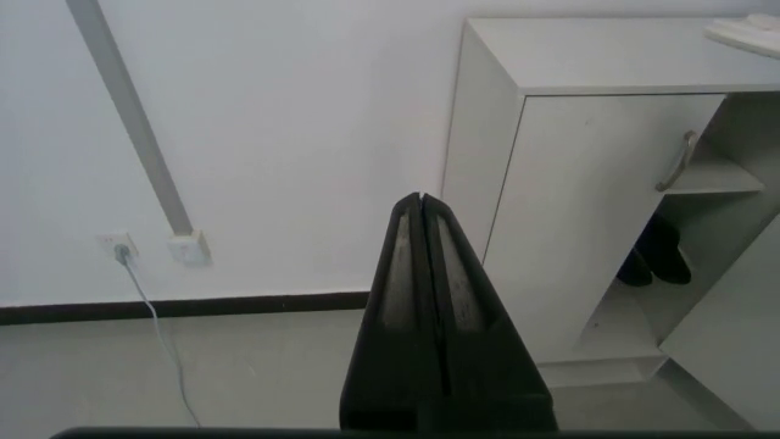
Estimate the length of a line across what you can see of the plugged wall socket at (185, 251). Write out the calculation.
True size ≈ 8.4 cm
Endpoints: (172, 255), (208, 246)
Apparent size = √((208 − 172)² + (255 − 246)²) = 37 px
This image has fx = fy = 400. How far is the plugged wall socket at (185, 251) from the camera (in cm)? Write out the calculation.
Distance from the camera = focal length × true size ÷ apparent size = 400 × 8.4 ÷ 37 = 90.8 cm
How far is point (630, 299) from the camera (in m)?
1.050
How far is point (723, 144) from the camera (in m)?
0.784
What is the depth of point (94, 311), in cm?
110.3
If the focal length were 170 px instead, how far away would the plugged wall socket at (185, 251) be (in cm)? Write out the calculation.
Distance from the camera = focal length × true size ÷ apparent size = 170 × 8.4 ÷ 37 = 38.6 cm
